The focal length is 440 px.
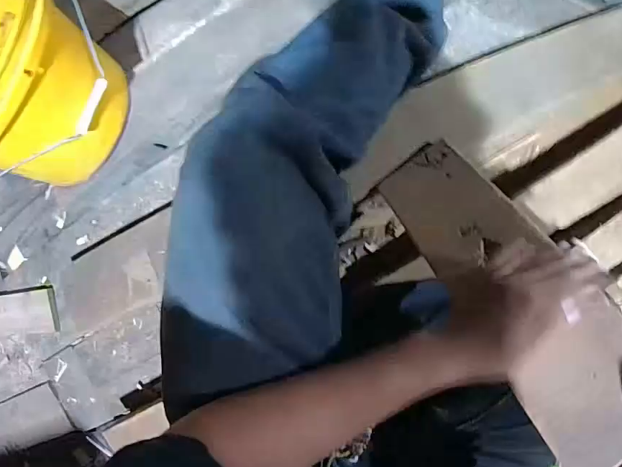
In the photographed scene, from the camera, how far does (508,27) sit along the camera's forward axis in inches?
26.16

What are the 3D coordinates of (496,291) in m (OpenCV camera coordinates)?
(0.152, 0.050, 0.341)

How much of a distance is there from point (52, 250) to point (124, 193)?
22.3 cm

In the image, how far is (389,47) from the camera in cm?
46.8

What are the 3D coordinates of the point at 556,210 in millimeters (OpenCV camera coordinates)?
(353, -31, 571)

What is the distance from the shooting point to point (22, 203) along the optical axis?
29.95 inches

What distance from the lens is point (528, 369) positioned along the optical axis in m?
0.33

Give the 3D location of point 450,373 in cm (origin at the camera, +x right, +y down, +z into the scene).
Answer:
(10.7, 11.2, 32.5)

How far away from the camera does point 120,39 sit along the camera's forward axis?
2.372 ft

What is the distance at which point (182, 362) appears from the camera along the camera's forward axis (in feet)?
1.23

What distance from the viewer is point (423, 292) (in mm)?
525

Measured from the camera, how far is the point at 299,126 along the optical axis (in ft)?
1.13

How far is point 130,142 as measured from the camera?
2.196ft

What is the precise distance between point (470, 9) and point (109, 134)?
0.64 meters
